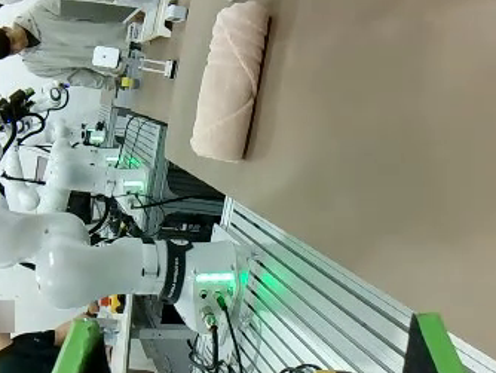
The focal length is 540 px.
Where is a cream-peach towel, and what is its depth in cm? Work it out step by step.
Location: (235, 78)
Opposite edges: (216, 160), (246, 2)
Size in the image = √((246 - 216)² + (160 - 2)²) = 161 px
Physical size ≈ 21.3 cm
Depth = focal length · physical size / size in the image = 540 · 21.3 / 161 = 71.4 cm
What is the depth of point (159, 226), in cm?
208.7
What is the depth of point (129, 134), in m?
2.563
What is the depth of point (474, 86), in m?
0.354
